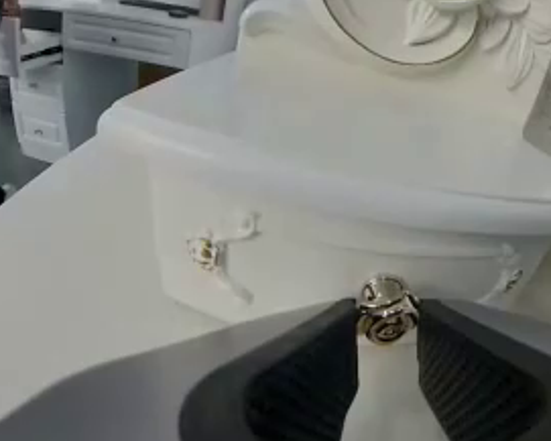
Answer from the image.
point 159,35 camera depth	41 in
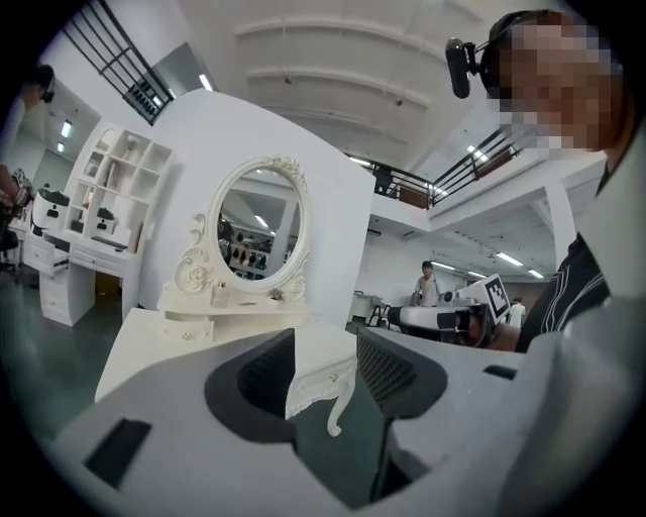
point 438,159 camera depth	143 in
